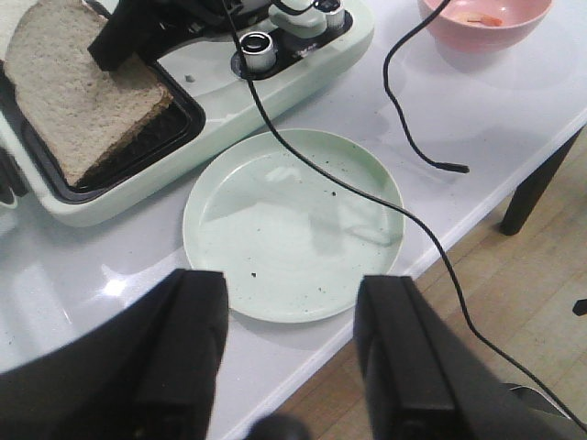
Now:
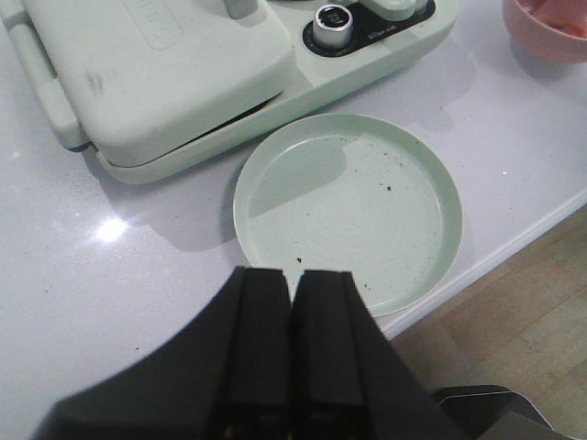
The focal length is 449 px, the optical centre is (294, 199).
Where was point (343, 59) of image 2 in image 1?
[271, 79]
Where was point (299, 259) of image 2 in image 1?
[253, 274]
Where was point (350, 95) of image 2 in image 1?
[289, 113]
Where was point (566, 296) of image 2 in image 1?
[562, 282]
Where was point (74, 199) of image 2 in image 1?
[32, 250]
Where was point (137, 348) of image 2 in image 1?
hidden
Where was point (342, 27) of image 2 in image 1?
[265, 50]
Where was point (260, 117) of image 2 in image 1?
[197, 144]
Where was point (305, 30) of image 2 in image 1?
[233, 59]
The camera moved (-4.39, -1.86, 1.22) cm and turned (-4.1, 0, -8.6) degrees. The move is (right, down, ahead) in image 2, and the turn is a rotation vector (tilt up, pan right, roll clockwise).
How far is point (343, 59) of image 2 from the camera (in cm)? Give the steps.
Same point in image 1: (271, 79)
Lens distortion: small
Without the rotation = (271, 79) rotated by (4.1, 0, 8.6) degrees = (292, 42)
Parallax in x = 292 - 343 = -51 px
Pixels from centre = 292 - 294 = -2 px
Depth = (focal length * move right - pixels from centre * move ahead) / parallax = (449 * (-4.39) - (-2) * 1.22) / (-51) = (-1971.11 - (-2.44)) / (-51) = -1968.67 / (-51) = 38.6 cm
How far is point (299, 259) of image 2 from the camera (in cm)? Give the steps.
Same point in image 1: (253, 274)
Lens distortion: small
Without the rotation = (253, 274) rotated by (4.1, 0, 8.6) degrees = (245, 235)
Parallax in x = 245 - 299 = -54 px
Pixels from centre = 245 - 294 = -49 px
Depth = (focal length * move right - pixels from centre * move ahead) / parallax = (449 * (-4.39) - (-49) * 1.22) / (-54) = (-1971.11 - (-59.78)) / (-54) = -1911.33 / (-54) = 35.4 cm
